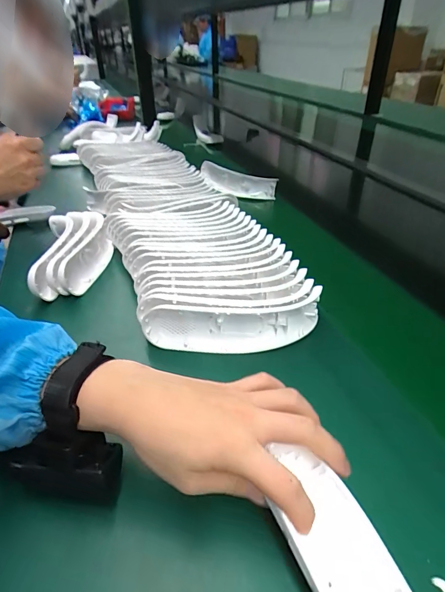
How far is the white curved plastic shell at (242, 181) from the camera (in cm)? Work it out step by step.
Opposite edges: (201, 173), (275, 192)
Actual span ≈ 16.8 cm
Span in pixels = √((275 - 201)² + (192 - 173)²) = 76 px
Focal length ≈ 370 px
Distance = focal length × actual span / span in pixels = 370 × 16.8 / 76 = 81.8 cm
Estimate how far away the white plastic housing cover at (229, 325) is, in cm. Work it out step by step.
Opposite edges: (142, 331), (317, 323)
Actual span ≈ 18.9 cm
Span in pixels = √((317 - 142)² + (331 - 323)²) = 175 px
Distance = focal length × actual span / span in pixels = 370 × 18.9 / 175 = 40.0 cm
